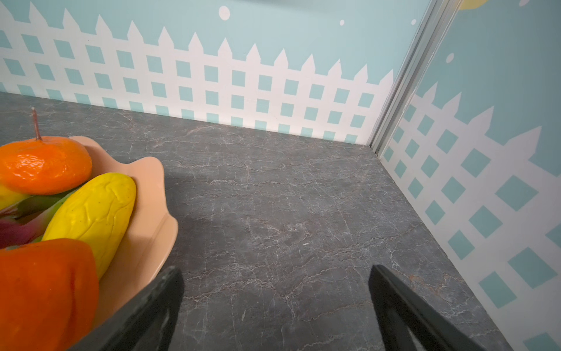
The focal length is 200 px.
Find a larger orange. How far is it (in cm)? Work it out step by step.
Position in the image: (45, 166)
Edges: (46, 136), (46, 194)
Span in the image = 194 - 136 = 58 px
Physical span: about 5.0 cm
Depth = focal length * physical span / span in the image = 200 * 5.0 / 58 = 17.2 cm
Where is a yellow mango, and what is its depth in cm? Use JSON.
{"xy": [92, 217], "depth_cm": 15.9}
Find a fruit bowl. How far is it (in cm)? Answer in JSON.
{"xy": [149, 239], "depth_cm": 17.8}
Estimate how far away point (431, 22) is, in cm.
37.1
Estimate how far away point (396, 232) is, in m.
0.281
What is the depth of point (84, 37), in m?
0.399
